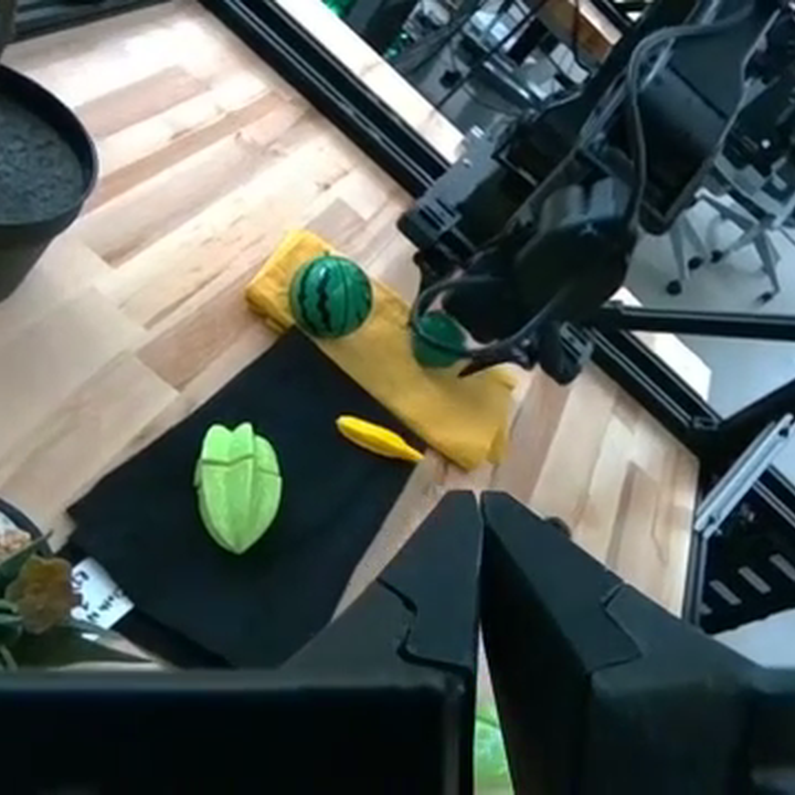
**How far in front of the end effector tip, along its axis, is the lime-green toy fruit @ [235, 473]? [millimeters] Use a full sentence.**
The approach depth from the fingertips to the lime-green toy fruit @ [235, 473] is about 280 millimeters.

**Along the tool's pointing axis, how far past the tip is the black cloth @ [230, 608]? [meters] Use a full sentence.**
Along the tool axis, the black cloth @ [230, 608] sits beyond the tool tip by 0.238 meters.

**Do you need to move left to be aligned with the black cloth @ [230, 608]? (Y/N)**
Y

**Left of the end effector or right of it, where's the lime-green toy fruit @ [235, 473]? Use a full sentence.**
Horizontally, the lime-green toy fruit @ [235, 473] is offset from the gripper to the left.

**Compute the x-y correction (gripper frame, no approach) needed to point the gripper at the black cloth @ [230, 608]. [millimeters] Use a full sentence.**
The sideways and vertical offset from the gripper's axis to the black cloth @ [230, 608] is 119 millimeters left and 188 millimeters down.

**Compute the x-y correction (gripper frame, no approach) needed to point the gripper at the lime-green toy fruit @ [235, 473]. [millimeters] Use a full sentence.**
The sideways and vertical offset from the gripper's axis to the lime-green toy fruit @ [235, 473] is 121 millimeters left and 125 millimeters down.

